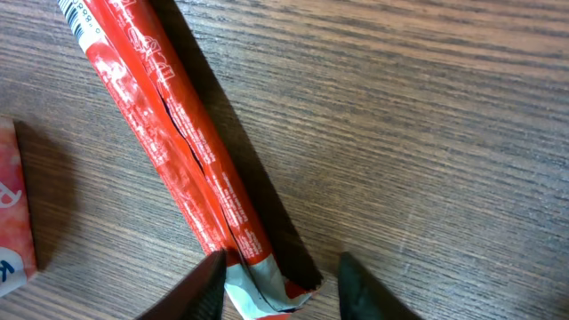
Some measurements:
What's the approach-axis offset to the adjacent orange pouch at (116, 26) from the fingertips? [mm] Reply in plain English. The forward offset of the adjacent orange pouch at (116, 26) from the gripper's fingertips along the gripper's pointing direction is 22 millimeters.
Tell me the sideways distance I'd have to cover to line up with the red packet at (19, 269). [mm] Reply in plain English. Taken left-right from the claw, the red packet at (19, 269) is located 113 millimeters to the left.
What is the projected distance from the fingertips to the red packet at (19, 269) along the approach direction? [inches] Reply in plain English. The approach-axis offset between the TCP and the red packet at (19, 269) is 0.8 inches.
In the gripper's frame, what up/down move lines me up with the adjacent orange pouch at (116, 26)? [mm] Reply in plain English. The up/down offset of the adjacent orange pouch at (116, 26) from the tool axis, in the end effector's frame, is 72 millimeters up.
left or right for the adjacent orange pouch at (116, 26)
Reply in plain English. Measured against the claw, the adjacent orange pouch at (116, 26) lies left.
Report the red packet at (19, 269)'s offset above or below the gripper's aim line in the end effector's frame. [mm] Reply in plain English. In the end effector's frame, the vertical correction needed to align with the red packet at (19, 269) is 23 millimeters down.
